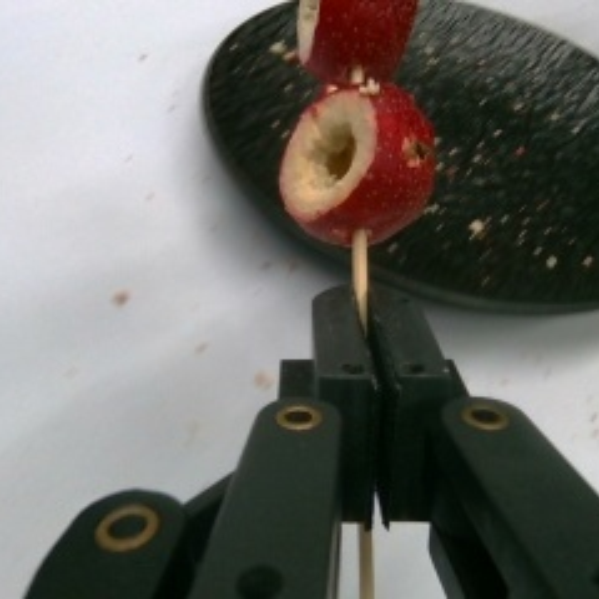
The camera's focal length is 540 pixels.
To centre the round black plate at <560, 228>, which direction would be productive to pan, left or right?
Right.
With col = int(2 * x / width), which index would the round black plate at <560, 228> get, column 0 or column 1?
Column 1.
